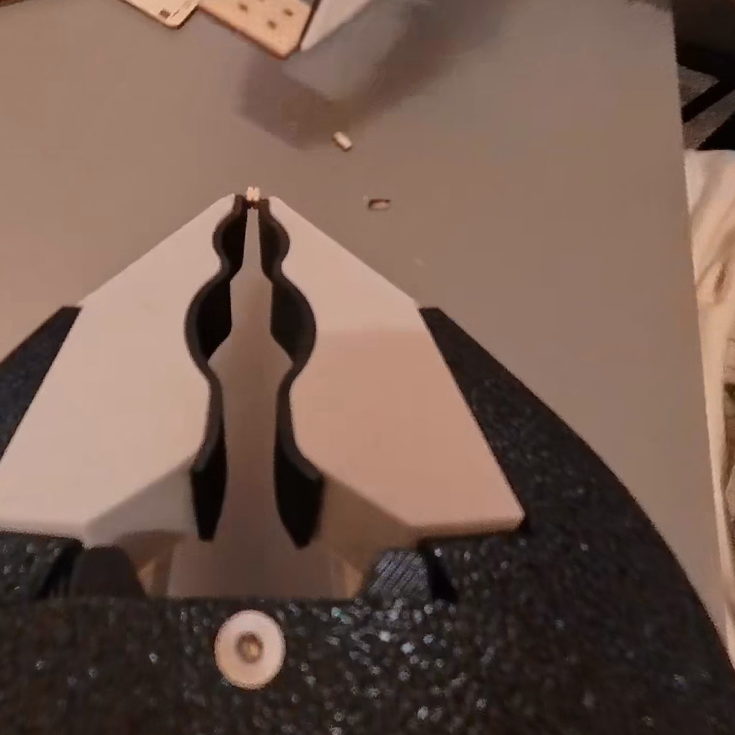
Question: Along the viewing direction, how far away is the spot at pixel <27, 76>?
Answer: ~18.5 cm

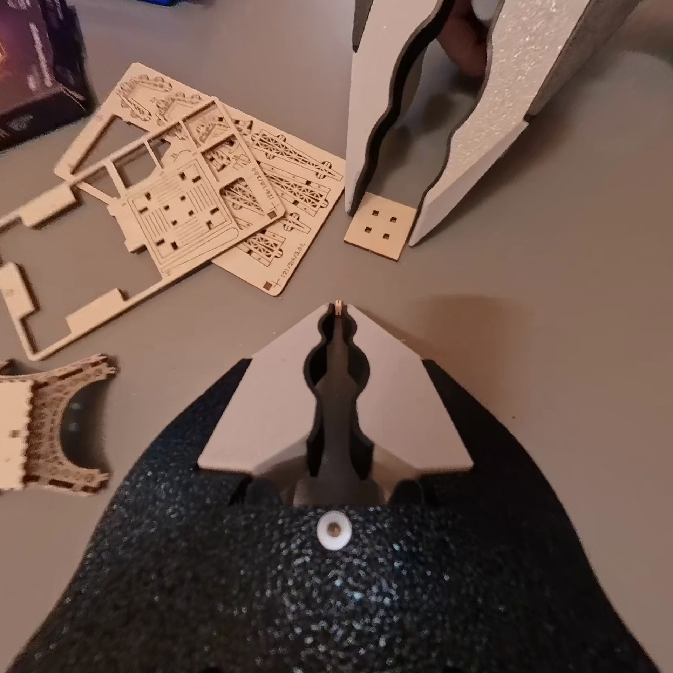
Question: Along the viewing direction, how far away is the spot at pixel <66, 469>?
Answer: ~13.5 cm

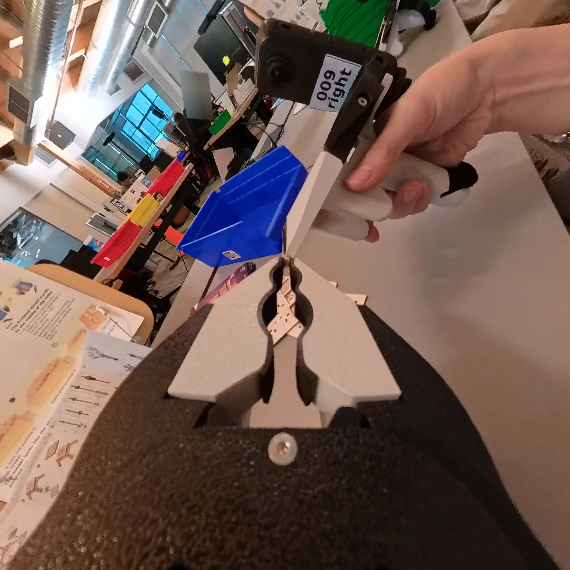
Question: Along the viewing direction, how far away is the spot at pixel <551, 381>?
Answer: ~16.1 cm

